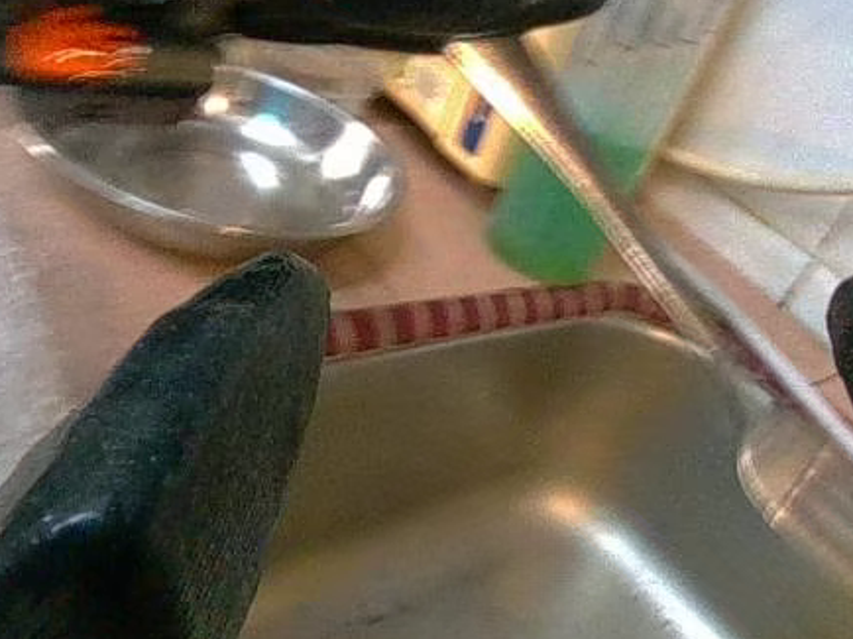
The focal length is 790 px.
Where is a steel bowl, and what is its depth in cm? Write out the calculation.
Location: (258, 168)
Edges: (65, 182), (381, 144)
Size in the image = √((381 − 65)² + (182 − 144)²) = 318 px
Physical size ≈ 13.8 cm
Distance from the camera = focal length × physical size / size in the image = 790 × 13.8 / 318 = 34.3 cm
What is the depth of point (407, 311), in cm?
33.1
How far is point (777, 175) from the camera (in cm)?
47.0
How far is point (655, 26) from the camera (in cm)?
33.4
